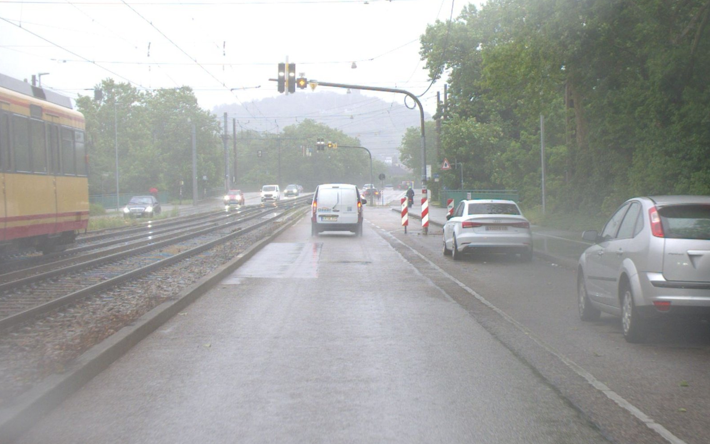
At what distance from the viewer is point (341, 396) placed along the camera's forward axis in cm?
1123

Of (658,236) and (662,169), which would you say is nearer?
(658,236)

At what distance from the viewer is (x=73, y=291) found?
2332 cm

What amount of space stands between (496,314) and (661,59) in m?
25.3

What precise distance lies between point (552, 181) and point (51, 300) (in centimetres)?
5316

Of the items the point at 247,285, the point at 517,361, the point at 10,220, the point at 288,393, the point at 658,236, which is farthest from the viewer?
the point at 10,220

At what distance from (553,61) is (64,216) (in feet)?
77.0

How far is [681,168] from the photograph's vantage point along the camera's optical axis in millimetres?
39021

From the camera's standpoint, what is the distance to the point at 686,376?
42.0 feet

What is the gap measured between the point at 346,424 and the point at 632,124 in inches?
1379

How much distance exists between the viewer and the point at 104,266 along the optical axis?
101 ft

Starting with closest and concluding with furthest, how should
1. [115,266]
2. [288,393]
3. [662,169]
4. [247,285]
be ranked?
[288,393]
[247,285]
[115,266]
[662,169]

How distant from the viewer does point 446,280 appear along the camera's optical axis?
26326 mm

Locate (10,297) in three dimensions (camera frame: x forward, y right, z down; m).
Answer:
(22.03, -4.97, 1.07)

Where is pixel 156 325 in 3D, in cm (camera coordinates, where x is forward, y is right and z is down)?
(1582, -205, 107)

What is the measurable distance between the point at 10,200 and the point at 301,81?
104 ft

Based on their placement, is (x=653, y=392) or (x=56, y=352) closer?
(x=653, y=392)

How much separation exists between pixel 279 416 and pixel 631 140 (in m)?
36.1

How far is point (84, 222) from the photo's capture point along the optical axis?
35.3 m

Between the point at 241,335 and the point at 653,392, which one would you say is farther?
the point at 241,335

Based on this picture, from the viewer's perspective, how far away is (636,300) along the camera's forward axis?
50.1 ft

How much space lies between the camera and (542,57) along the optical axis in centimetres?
5123

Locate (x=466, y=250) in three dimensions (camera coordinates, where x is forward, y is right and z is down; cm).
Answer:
(3480, 253, 65)
